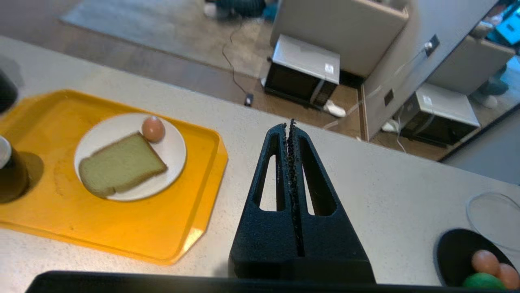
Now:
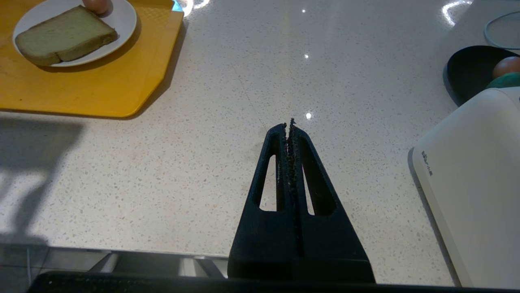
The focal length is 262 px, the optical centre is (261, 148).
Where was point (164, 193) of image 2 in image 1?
out of view
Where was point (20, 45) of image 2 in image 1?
[82, 174]
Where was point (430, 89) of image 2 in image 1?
[422, 267]
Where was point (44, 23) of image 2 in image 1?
[105, 149]
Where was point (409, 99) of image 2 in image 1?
[405, 276]
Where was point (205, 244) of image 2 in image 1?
out of view
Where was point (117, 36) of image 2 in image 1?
[167, 171]
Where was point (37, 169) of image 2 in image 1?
out of view
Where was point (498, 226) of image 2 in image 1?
out of view
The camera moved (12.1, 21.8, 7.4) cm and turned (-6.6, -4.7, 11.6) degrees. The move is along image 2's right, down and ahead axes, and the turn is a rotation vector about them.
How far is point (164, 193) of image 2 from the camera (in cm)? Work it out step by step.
In image 1: out of view, so can't triangulate
Estimated depth ≈ 35.2 cm
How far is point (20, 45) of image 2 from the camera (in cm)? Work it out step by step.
In image 1: (82, 174)
Lens distortion: small
Without the rotation = (82, 174) rotated by (6.6, 4.7, -11.6) degrees = (119, 175)
Shift in y = 175 - 45 = 130 px
Pixels from centre = 175 - 148 = 27 px
Depth = (focal length * move down - pixels from centre * move ahead) / shift = (262 * 21.8 - 27 * 7.4) / 130 = (5711.6 - 199.8) / 130 = 5511.8 / 130 = 42.4 cm
